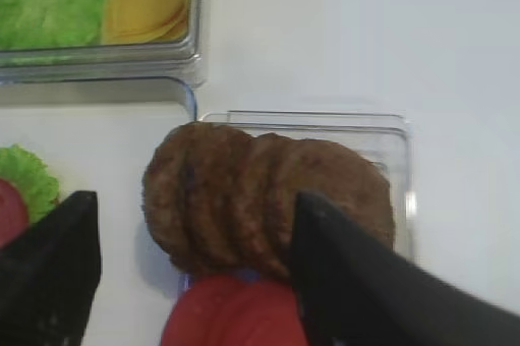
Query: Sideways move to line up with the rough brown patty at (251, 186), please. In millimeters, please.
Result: right by 35
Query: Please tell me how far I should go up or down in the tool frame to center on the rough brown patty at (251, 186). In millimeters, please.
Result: down by 77
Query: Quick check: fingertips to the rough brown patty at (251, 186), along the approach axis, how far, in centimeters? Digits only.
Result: 16.1
